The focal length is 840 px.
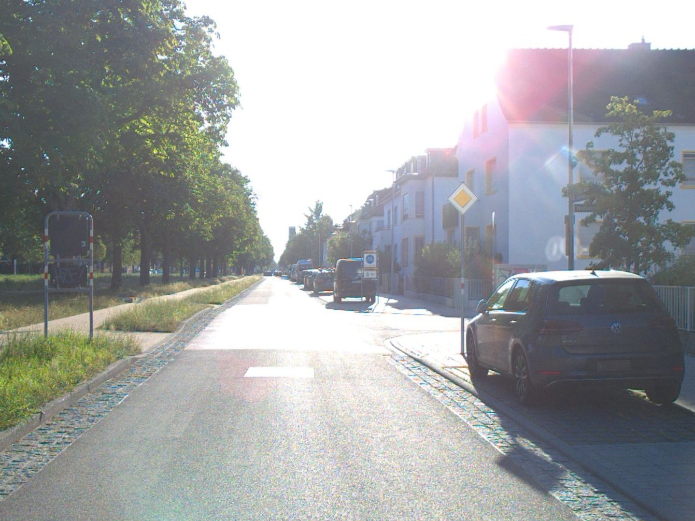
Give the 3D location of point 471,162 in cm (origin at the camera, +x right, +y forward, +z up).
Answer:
(634, 4342, 481)

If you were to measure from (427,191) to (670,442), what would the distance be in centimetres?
4908

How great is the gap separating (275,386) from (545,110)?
29878 mm

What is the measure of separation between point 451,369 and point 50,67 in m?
13.3

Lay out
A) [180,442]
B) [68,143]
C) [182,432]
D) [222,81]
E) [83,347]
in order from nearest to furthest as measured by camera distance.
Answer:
[180,442], [182,432], [83,347], [68,143], [222,81]

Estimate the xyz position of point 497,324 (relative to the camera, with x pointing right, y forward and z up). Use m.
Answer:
(1.91, 10.81, -0.78)

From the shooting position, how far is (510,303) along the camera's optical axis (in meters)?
10.7

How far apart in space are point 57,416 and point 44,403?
22cm

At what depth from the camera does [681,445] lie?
23.7ft

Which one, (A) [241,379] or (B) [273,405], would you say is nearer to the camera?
(B) [273,405]

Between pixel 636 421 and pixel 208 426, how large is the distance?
4.21 meters

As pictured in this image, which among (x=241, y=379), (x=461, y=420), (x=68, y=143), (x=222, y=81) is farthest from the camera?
(x=222, y=81)

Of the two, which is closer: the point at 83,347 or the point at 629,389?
the point at 629,389

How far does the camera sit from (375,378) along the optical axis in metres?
11.7

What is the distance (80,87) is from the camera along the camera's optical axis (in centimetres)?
2033

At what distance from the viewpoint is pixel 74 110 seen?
20.0m

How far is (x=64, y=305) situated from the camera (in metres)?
25.7

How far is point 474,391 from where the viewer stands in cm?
1066

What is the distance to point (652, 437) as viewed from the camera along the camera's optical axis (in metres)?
7.72

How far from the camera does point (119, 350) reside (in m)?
13.0

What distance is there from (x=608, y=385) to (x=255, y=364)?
18.5 feet

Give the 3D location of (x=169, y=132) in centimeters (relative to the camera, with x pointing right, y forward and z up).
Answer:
(-699, 3263, 480)
